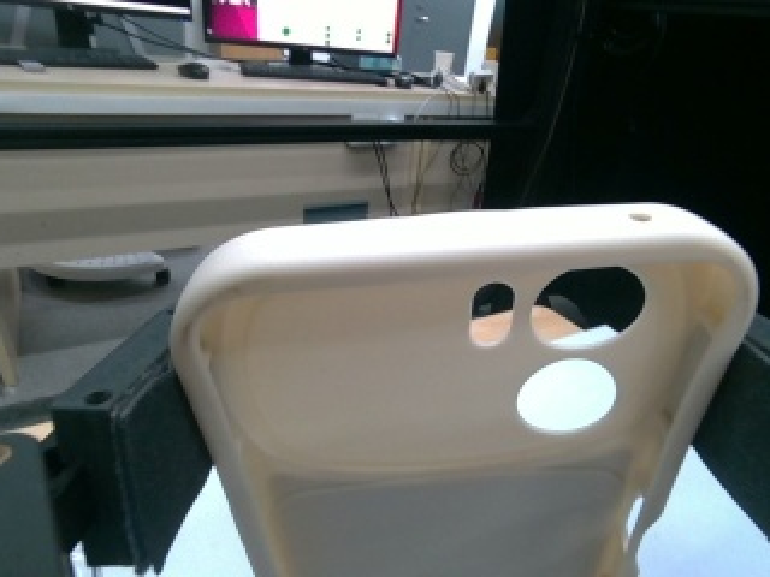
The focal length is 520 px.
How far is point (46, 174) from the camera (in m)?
1.17
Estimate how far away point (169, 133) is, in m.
0.96
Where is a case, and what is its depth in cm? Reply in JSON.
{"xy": [431, 450], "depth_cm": 8.9}
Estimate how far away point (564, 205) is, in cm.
154.5
